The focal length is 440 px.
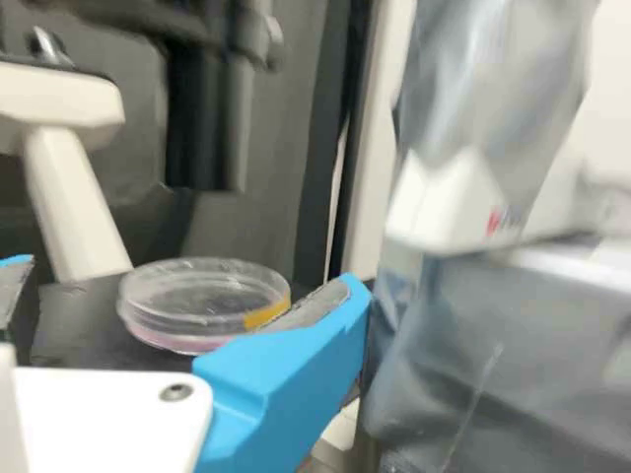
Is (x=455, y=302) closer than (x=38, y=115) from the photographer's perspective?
Yes

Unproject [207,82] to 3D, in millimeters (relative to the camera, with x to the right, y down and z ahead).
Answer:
(-51, -72, 209)

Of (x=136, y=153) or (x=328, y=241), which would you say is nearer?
(x=136, y=153)

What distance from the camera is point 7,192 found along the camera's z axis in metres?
0.533

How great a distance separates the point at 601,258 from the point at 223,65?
0.174 m

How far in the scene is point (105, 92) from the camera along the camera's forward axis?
37.7cm

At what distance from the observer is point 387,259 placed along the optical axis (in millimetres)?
156

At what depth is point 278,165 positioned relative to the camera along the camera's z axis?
2.933 feet

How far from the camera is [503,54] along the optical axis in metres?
0.109

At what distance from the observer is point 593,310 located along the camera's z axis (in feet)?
0.350

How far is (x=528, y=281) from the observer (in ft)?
0.381

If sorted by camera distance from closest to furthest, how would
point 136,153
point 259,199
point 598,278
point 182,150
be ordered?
point 598,278
point 182,150
point 136,153
point 259,199

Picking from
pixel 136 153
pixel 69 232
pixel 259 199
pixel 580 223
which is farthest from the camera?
pixel 259 199

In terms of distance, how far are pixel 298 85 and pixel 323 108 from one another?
0.098 meters

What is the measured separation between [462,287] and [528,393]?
32 millimetres

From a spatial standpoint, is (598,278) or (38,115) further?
(38,115)

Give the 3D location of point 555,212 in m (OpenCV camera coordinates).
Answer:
(0.078, -0.008, 0.146)

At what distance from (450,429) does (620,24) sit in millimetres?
779

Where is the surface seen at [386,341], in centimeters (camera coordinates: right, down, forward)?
(2.5, 3.7, 15.6)

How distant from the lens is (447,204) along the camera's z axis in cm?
10.8

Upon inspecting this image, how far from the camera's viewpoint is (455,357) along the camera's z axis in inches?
5.05

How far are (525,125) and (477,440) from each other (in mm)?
88

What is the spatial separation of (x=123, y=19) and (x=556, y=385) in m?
0.188
